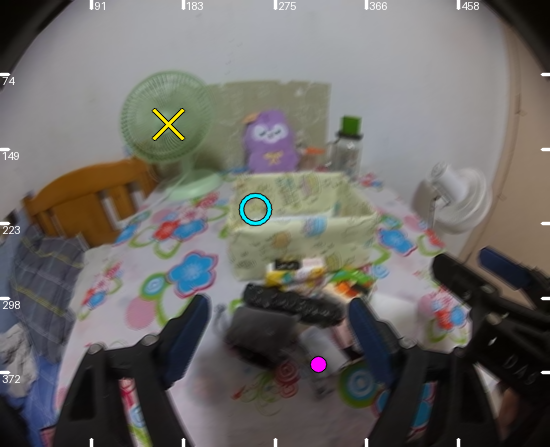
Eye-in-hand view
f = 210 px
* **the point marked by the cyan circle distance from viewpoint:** 38.8 centimeters.
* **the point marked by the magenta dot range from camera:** 19.5 centimeters.
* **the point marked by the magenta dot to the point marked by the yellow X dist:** 47.5 centimeters.
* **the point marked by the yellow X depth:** 34.0 centimeters.
